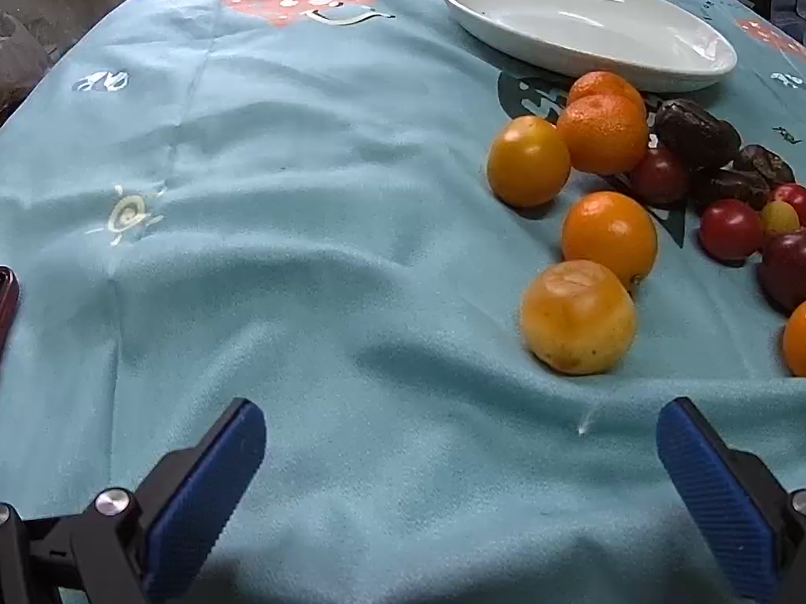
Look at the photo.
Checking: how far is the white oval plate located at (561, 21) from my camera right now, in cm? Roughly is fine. 39 cm.
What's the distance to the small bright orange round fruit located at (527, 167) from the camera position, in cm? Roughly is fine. 20 cm.
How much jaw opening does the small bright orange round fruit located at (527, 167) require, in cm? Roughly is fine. 4 cm.
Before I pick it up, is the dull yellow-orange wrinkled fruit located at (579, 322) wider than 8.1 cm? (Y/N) N.
